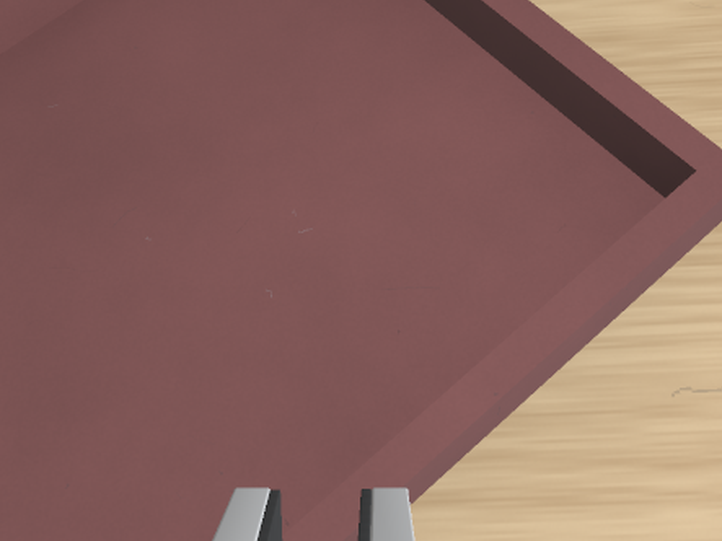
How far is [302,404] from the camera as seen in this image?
184 millimetres

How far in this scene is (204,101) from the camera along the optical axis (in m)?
0.219

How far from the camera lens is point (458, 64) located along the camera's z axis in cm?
21.6

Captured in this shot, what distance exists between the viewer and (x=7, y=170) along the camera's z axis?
216mm

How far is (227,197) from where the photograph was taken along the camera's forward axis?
0.678 feet

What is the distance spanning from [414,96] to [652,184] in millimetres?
59

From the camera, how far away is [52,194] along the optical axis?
211mm

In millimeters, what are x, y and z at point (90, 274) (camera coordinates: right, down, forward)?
(-60, 1, 201)

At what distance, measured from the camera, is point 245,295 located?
19.6 cm

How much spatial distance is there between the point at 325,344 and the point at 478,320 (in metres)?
0.033

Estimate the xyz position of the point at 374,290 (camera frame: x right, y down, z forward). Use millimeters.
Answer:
(3, 4, 193)

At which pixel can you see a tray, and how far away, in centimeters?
(225, 243), 20.1 centimeters

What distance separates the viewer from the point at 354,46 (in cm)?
22.2
